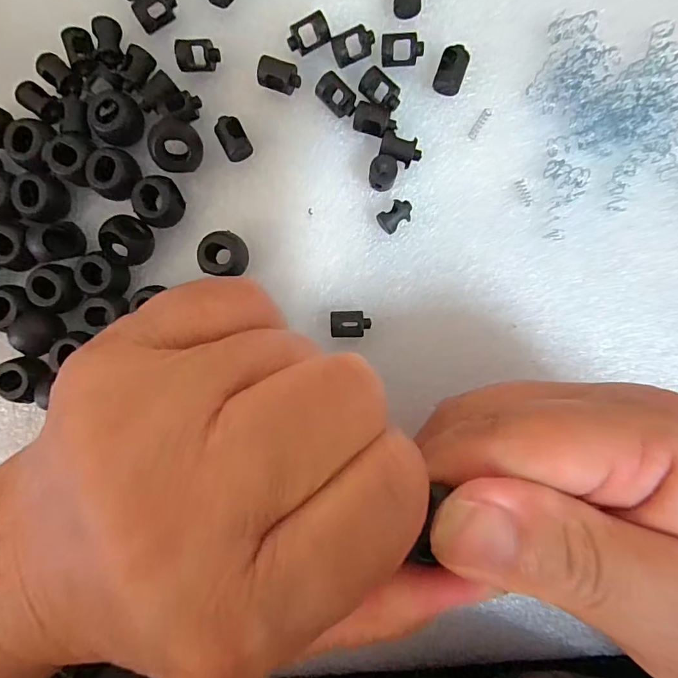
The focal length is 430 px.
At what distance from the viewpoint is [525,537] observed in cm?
8.5

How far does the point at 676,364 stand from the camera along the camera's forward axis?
0.159m

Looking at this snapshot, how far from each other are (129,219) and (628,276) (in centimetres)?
18.6

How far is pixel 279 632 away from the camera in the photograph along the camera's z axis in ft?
0.226

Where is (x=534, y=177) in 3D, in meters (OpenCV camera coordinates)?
(0.072, -0.059, 0.156)

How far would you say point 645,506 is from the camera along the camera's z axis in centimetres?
8.9

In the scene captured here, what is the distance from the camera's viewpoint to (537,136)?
0.506 feet

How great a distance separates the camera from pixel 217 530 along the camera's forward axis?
0.222ft

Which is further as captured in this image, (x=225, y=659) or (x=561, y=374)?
(x=561, y=374)

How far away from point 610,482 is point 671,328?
0.335 feet

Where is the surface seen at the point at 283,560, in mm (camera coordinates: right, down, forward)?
(-9, 36, 69)

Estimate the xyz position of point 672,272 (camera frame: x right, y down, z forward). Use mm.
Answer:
(124, -25, 157)

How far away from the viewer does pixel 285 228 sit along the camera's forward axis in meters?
0.164

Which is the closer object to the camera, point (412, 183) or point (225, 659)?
point (225, 659)

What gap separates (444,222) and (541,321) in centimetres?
5.3

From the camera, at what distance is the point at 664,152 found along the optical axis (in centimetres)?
15.1

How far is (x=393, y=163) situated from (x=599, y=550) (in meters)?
0.126

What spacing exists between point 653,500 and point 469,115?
0.136m

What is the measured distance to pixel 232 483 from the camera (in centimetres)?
7.0

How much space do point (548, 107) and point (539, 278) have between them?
6.1 centimetres

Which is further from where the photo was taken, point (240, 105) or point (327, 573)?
point (240, 105)
